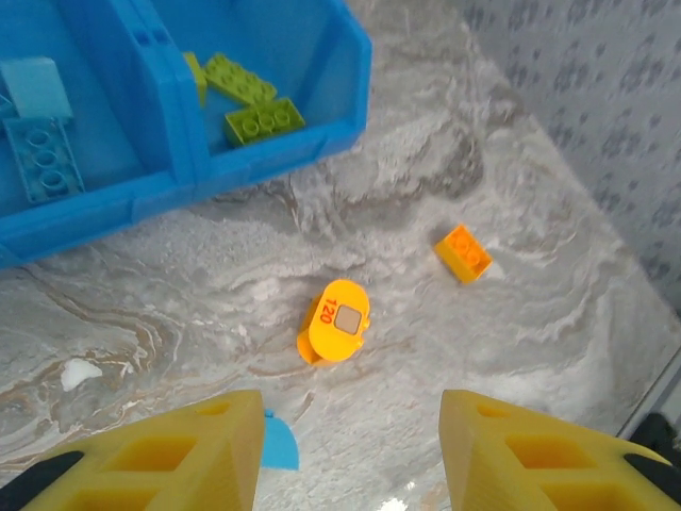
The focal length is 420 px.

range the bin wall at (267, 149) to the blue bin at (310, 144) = 3.7 centimetres
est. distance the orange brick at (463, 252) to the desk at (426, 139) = 14.5 centimetres
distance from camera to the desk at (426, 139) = 46.1 centimetres
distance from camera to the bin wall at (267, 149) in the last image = 30.8 centimetres
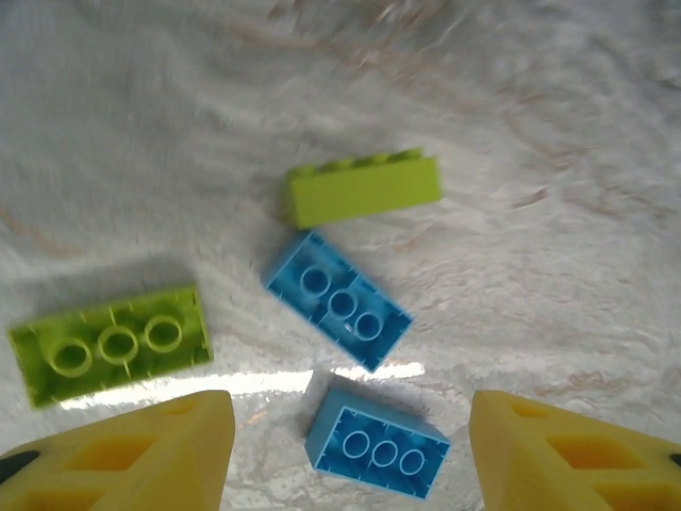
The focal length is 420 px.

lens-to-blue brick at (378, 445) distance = 19.1 centimetres
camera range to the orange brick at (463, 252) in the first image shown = 39.1 centimetres
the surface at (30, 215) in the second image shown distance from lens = 15.9 centimetres
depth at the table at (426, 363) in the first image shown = 35.6 centimetres
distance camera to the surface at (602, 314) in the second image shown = 25.7 centimetres
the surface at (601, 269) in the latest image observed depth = 25.3 centimetres
